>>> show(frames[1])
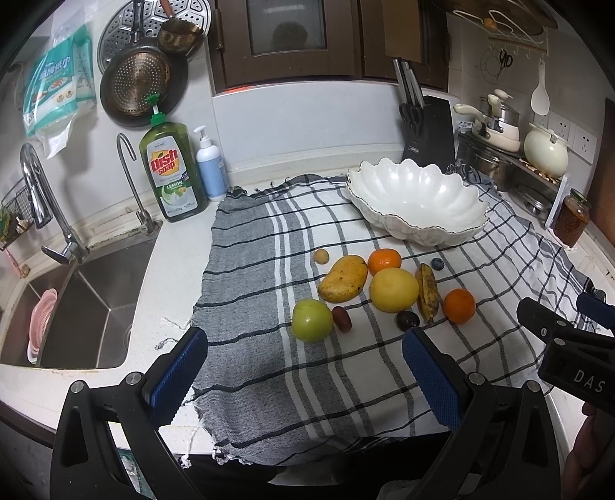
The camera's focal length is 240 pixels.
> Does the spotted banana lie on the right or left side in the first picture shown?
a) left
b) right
b
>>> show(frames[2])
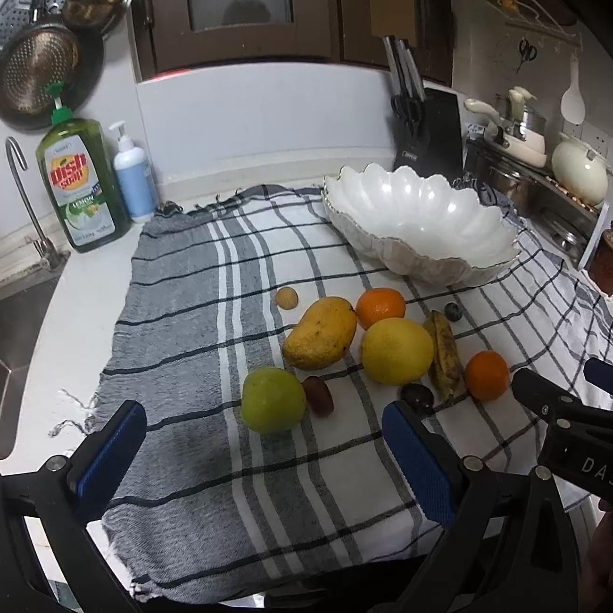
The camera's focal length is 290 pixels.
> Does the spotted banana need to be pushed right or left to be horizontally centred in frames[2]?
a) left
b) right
a
